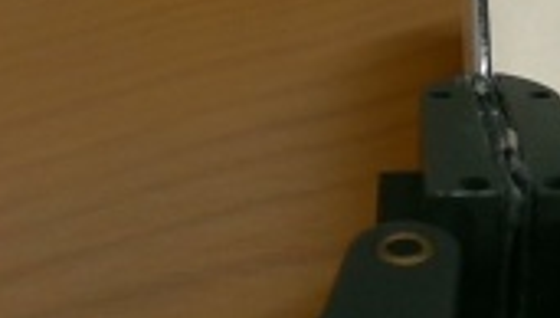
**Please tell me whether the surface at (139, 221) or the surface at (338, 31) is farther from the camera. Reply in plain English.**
The surface at (338, 31), it's more distant.

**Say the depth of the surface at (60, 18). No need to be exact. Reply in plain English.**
About 0.15 m.

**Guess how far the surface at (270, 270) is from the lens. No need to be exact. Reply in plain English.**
Looks like 0.14 m.

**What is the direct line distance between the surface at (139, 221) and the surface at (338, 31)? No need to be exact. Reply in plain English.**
roughly 0.06 m

